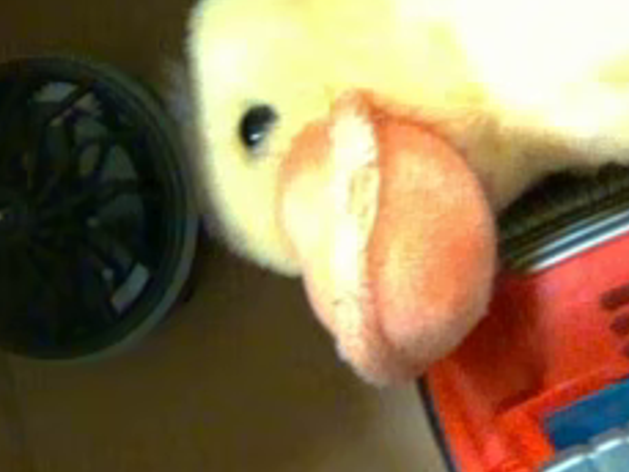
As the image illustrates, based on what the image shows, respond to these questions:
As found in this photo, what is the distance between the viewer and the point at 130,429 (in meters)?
0.17

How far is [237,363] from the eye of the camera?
0.545ft

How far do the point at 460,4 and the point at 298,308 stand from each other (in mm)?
74

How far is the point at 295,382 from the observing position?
0.17 m

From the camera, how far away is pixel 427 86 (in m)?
0.11

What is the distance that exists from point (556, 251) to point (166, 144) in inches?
2.45

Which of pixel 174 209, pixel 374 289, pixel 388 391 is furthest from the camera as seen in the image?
pixel 388 391

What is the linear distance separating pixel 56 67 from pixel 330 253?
68mm

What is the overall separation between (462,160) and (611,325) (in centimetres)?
2.6

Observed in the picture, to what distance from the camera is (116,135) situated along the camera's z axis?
0.14 m

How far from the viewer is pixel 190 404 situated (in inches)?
6.62

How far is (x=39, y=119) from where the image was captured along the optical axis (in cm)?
14.6

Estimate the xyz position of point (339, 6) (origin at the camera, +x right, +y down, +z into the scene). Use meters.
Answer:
(0.003, -0.029, 0.112)

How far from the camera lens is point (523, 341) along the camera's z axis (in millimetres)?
113

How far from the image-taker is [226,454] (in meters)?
0.17

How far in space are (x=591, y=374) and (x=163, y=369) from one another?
3.38 inches

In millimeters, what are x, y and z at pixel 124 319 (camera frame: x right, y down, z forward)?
(-31, 14, 145)

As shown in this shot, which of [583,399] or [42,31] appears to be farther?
[42,31]

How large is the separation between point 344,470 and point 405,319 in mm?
72

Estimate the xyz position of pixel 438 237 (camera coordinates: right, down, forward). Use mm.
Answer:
(14, 0, 106)

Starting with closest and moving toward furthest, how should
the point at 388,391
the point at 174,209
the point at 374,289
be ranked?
the point at 374,289 → the point at 174,209 → the point at 388,391

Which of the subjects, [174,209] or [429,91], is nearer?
[429,91]

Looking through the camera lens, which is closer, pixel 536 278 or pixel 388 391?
pixel 536 278
